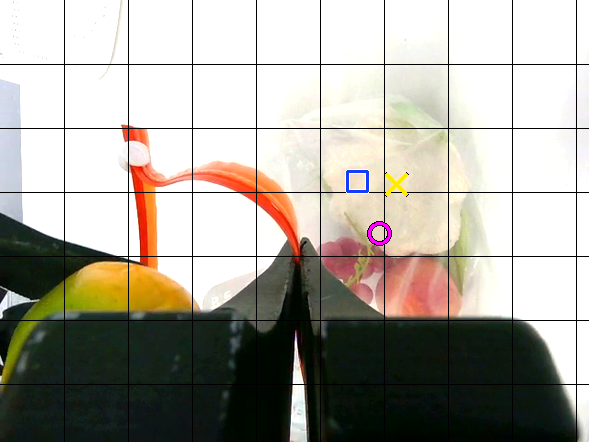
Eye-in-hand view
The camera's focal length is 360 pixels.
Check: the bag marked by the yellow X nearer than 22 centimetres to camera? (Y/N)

N

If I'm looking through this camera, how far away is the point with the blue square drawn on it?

30.6 centimetres

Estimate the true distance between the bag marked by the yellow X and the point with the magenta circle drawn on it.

4.3 centimetres

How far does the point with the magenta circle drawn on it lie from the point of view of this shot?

30.5 centimetres

